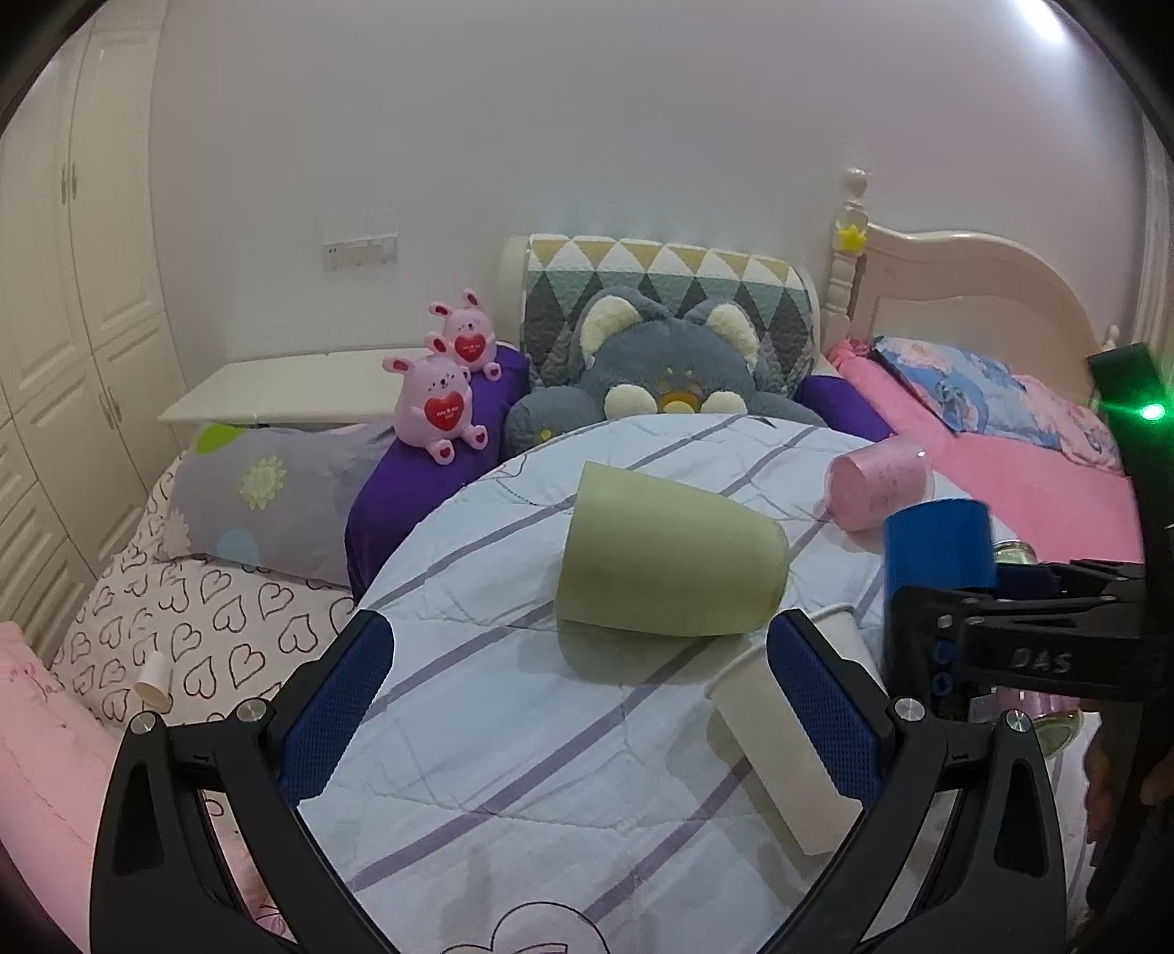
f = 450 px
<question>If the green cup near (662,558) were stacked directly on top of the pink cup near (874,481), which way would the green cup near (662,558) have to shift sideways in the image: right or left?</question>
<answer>right</answer>
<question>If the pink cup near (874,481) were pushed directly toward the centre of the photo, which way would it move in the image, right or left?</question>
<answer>left</answer>
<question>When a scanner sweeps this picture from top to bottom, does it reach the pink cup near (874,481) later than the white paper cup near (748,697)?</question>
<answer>no</answer>
